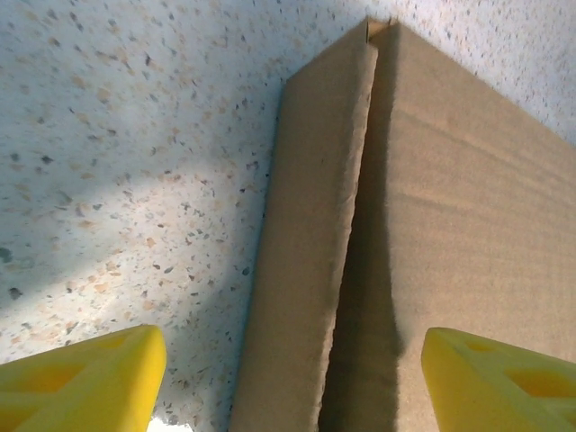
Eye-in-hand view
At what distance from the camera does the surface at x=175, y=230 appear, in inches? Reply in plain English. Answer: The surface at x=175, y=230 has a depth from the camera of 5.0 inches.
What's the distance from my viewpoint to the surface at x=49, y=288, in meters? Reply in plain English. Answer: The surface at x=49, y=288 appears at a camera distance of 0.107 meters.
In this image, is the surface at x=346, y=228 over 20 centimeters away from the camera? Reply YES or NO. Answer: NO
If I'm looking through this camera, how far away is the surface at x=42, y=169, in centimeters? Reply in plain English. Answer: In this image, the depth of the surface at x=42, y=169 is roughly 10.4 centimeters.
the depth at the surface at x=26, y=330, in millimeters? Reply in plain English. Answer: The range from the camera to the surface at x=26, y=330 is 104 millimeters.
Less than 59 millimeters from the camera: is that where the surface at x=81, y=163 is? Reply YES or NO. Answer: NO
